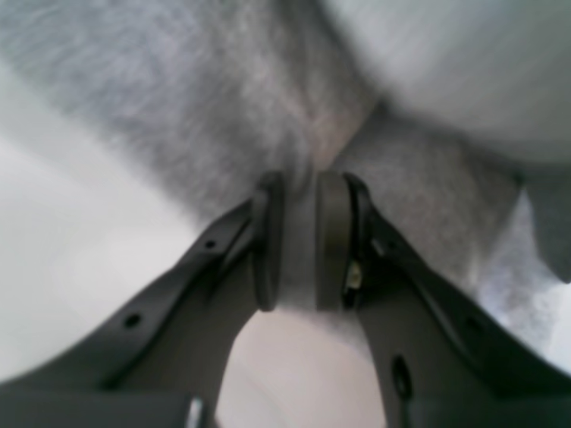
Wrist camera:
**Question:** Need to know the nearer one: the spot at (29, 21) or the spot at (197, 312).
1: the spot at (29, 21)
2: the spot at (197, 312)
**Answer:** 2: the spot at (197, 312)

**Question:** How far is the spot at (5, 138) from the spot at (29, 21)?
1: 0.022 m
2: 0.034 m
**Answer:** 2: 0.034 m

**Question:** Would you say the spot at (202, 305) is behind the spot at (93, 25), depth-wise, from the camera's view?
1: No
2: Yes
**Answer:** 1: No

